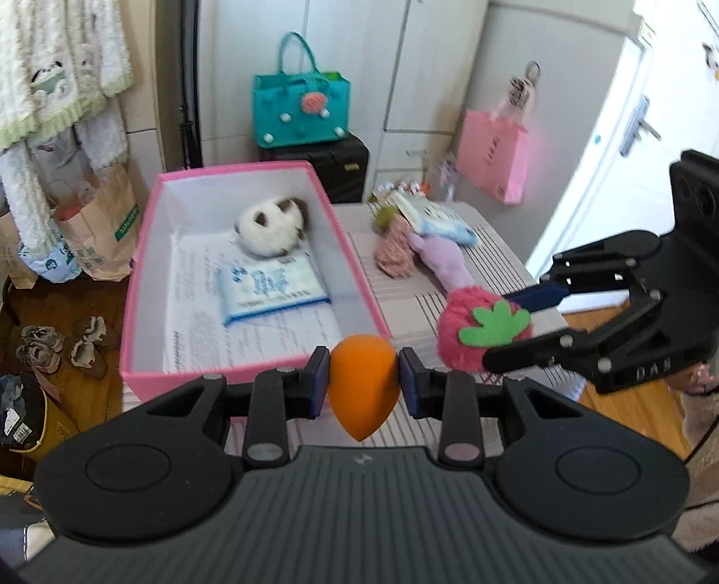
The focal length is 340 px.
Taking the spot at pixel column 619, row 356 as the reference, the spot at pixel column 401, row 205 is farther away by 14.2 inches.
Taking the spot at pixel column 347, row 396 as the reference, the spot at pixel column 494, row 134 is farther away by 34.7 inches.
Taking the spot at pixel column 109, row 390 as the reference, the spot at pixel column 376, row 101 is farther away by 11.6 inches.
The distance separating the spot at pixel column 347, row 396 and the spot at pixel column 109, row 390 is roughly 44.4 inches.
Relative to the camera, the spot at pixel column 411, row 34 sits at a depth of 37.9 inches.
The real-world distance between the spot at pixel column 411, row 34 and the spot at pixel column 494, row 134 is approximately 18.5 inches.
